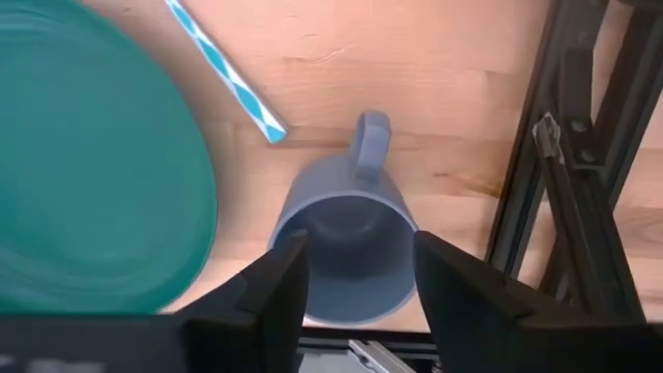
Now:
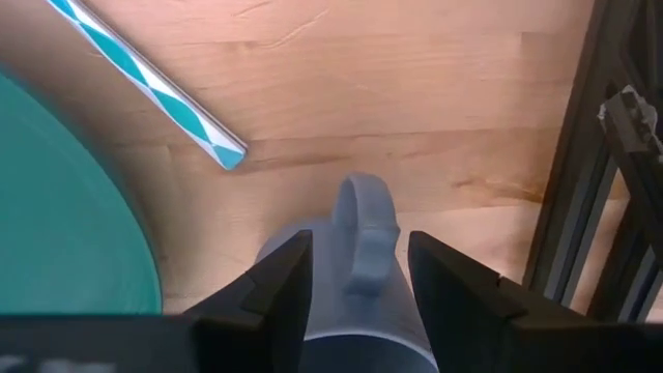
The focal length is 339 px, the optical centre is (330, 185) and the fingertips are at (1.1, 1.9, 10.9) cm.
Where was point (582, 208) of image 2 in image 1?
[524, 206]
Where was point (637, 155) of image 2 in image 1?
[550, 159]
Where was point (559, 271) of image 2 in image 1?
[508, 252]
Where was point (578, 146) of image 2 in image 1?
[522, 156]
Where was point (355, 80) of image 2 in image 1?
[368, 91]
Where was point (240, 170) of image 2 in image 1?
[281, 145]
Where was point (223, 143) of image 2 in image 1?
[273, 124]
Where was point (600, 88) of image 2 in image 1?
[535, 114]
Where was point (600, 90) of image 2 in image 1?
[535, 116]
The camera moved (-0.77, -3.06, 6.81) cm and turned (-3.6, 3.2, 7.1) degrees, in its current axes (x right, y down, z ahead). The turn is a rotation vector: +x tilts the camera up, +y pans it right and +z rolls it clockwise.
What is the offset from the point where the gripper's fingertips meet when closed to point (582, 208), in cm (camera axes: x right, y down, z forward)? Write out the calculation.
Match in image 1: (524, 206)
Lens distortion: small
Without the rotation = (524, 206) rotated by (3.6, -3.2, -7.1) degrees = (499, 162)
Disparity in x = 499 - 582 = -83 px
Pixels from centre = 499 - 330 = 169 px
Depth = (focal length × move right - pixels from centre × move ahead) / disparity = (339 × (-0.77) - 169 × 6.81) / (-83) = (-261.03 - 1150.89) / (-83) = -1411.92 / (-83) = 17.0 cm
Right of the camera ≈ 12.8 cm
Down from the camera ≈ 1.2 cm
Offset = (right, down, depth) - fingertips = (12.8, 1.2, 17.0) - (1.1, 1.9, 10.9) = (11.7, -0.7, 6.1) cm
Between the fingers? no
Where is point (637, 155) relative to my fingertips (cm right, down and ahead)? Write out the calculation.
Match in image 1: (550, 159)
Lens distortion: small
Without the rotation = (550, 159) rotated by (3.6, -3.2, -7.1) degrees = (520, 113)
Disparity in x = 520 - 637 = -117 px
Pixels from centre = 520 - 330 = 190 px
Depth = (focal length × move right - pixels from centre × move ahead) / disparity = (339 × (-0.77) - 190 × 6.81) / (-117) = (-261.03 - 1293.9) / (-117) = -1554.93 / (-117) = 13.3 cm
Right of the camera ≈ 12.2 cm
Down from the camera ≈ -1.2 cm
Offset = (right, down, depth) - fingertips = (12.2, -1.2, 13.3) - (1.1, 1.9, 10.9) = (11.1, -3.1, 2.4) cm
Between the fingers? no
